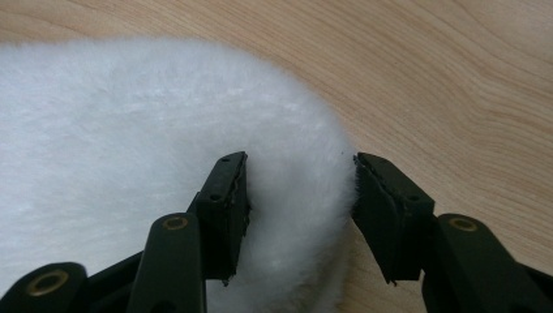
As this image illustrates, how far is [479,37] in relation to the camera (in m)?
0.128

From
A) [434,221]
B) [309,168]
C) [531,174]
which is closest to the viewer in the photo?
[434,221]

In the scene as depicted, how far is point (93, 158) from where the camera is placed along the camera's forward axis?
0.320 feet

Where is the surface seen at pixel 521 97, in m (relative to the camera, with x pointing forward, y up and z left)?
(0.123, 0.026, -0.108)

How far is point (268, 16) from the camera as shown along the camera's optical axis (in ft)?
0.433

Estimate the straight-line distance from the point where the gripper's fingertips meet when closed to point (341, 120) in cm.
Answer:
3.4

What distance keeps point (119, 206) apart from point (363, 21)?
12.8 cm

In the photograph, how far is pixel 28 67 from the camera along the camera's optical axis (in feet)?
0.398

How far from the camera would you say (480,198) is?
0.117m

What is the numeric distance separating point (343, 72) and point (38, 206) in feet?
0.452

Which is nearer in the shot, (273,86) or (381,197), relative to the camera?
(381,197)

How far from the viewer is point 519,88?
0.407 ft

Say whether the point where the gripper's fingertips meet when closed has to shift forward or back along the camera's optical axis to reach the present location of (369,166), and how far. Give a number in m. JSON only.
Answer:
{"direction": "back", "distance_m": 0.024}

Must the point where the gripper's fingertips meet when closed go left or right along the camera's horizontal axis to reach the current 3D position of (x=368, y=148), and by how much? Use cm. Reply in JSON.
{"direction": "right", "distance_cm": 3.1}

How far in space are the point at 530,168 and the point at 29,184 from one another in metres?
0.205

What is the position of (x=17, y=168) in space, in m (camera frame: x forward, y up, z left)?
(0.111, -0.005, 0.102)

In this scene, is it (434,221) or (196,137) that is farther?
(196,137)

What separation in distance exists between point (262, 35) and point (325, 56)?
0.100 feet

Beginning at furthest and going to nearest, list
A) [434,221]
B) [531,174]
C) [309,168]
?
[531,174], [309,168], [434,221]

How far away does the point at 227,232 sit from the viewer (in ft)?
0.233

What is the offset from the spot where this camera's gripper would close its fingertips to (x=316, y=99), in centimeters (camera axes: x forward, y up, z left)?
(1.1, 3.3, -0.9)

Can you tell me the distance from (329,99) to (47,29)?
138mm

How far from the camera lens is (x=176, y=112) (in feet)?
0.330

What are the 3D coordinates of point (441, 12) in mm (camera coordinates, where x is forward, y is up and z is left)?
(130, 67, -77)

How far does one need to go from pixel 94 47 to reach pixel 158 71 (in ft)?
0.157

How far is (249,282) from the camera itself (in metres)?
0.087
